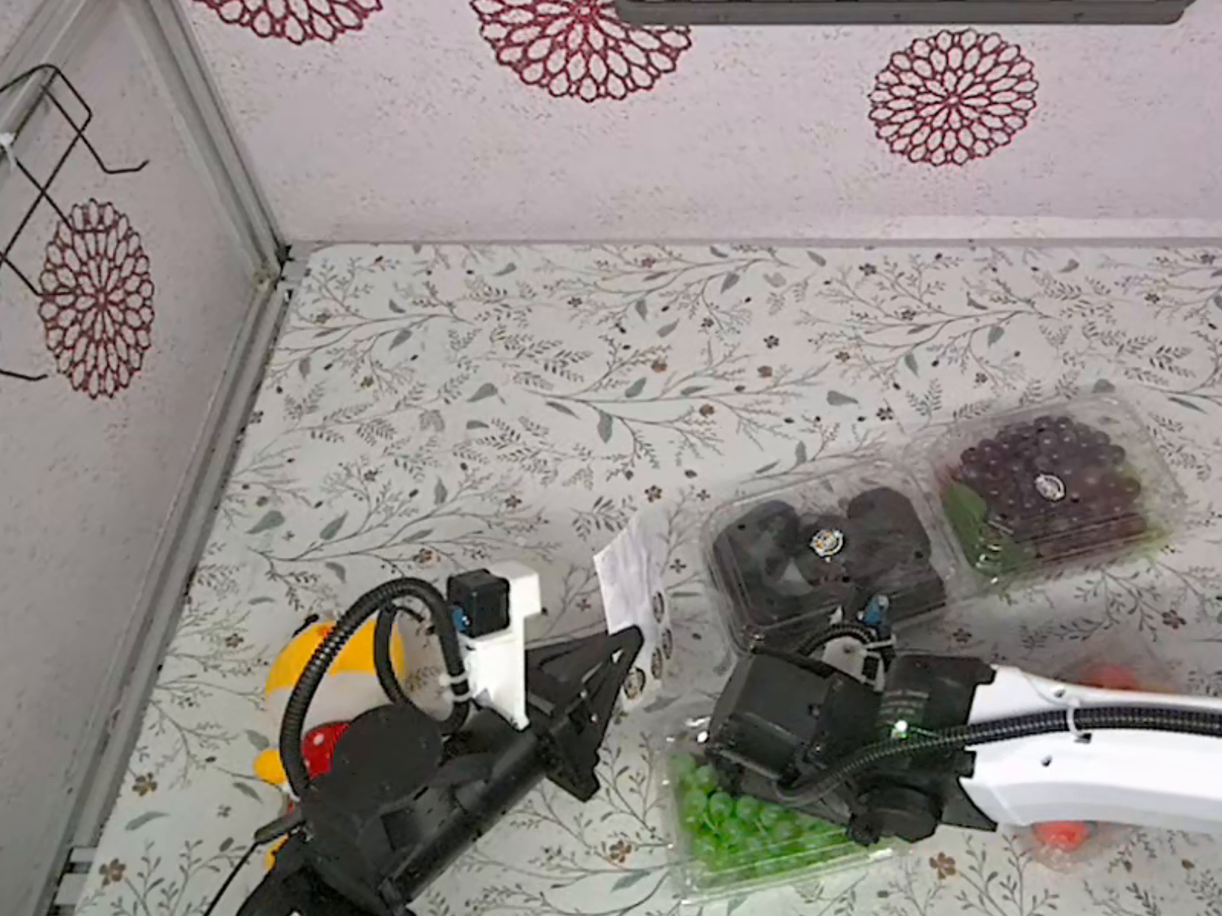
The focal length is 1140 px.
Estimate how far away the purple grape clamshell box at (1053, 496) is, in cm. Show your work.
Actual size ≈ 16.1 cm
Opposite edges: (1053, 406), (1053, 587)
Size in pixels = 587 − 406 = 181 px
Distance = focal length × actual size / size in pixels = 1140 × 16.1 / 181 = 101.4 cm
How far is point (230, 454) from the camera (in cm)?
109.1
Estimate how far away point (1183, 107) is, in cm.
115.6
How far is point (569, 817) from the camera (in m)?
0.857
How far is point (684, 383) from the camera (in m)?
1.127
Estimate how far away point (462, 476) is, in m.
1.053
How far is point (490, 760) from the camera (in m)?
0.665
